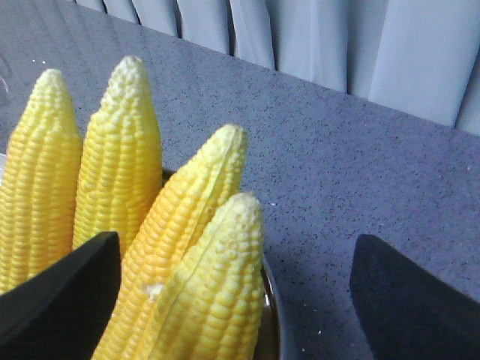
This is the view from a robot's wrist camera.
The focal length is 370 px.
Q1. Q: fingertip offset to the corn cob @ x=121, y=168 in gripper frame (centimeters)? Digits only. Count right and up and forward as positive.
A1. [-5.9, +0.4, +7.3]

